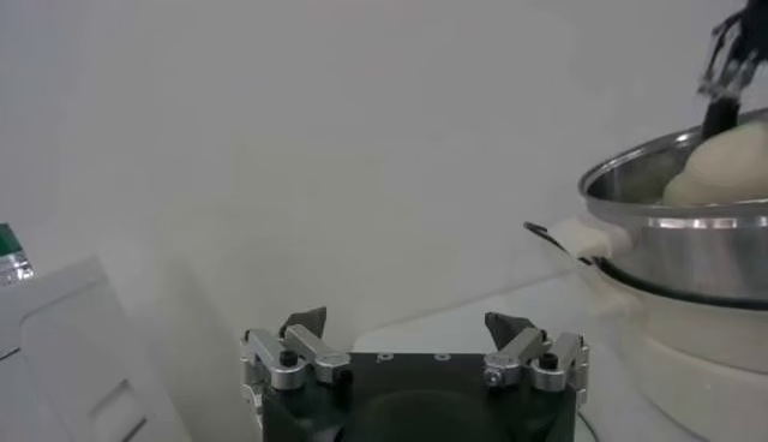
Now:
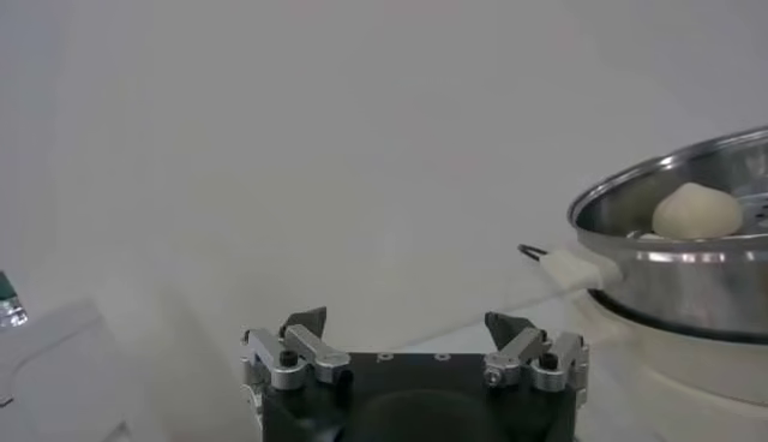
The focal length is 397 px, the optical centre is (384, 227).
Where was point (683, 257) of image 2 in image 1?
[694, 223]
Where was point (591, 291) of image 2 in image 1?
[598, 262]
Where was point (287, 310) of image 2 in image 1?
[290, 279]
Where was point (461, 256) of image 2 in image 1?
[466, 232]
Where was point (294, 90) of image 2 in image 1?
[304, 56]
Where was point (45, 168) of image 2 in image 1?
[50, 128]
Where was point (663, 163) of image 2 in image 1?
[679, 140]
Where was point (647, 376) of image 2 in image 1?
[650, 347]
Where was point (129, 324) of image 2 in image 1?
[132, 288]
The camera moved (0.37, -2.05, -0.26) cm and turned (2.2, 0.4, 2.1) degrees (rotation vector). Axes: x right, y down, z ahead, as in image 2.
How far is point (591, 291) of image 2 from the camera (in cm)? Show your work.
Match in image 1: (598, 262)
Lens distortion: small
Corrected for the turn = (598, 262) rotated by (-2.2, -0.4, -2.1) degrees = (597, 269)
Disparity in y = 269 - 291 = -22 px
Pixels from centre = 269 - 227 = 42 px
Depth = (focal length * move down - pixels from centre * move ahead) / disparity = (397 * (-2.05) - 42 * (-0.26)) / (-22) = (-813.85 - (-10.92)) / (-22) = -802.93 / (-22) = 36.5 cm
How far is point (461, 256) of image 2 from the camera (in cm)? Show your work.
Match in image 1: (466, 232)
Lens distortion: small
Corrected for the turn = (466, 232) rotated by (-2.2, -0.4, -2.1) degrees = (464, 244)
Disparity in y = 244 - 256 = -12 px
Pixels from centre = 244 - 227 = 17 px
Depth = (focal length * move down - pixels from centre * move ahead) / disparity = (397 * (-2.05) - 17 * (-0.26)) / (-12) = (-813.85 - (-4.42)) / (-12) = -809.43 / (-12) = 67.5 cm
